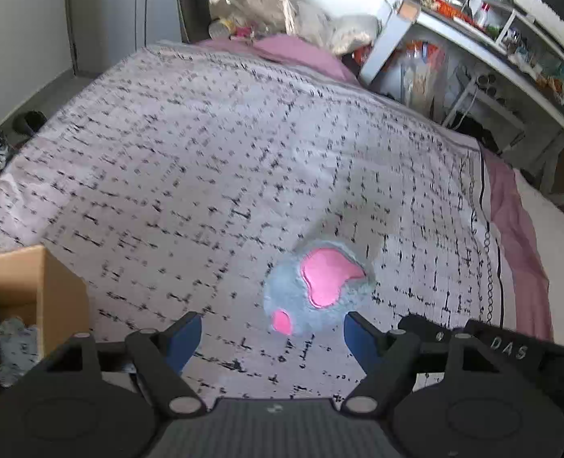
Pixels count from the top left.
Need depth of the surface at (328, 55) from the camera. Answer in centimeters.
64.3 centimeters
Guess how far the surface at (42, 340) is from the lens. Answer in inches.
5.4 inches
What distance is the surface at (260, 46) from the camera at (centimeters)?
61.7 centimeters
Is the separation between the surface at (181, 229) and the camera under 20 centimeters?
no
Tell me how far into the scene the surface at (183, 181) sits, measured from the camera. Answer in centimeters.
34.9 centimeters
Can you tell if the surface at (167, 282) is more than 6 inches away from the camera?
yes
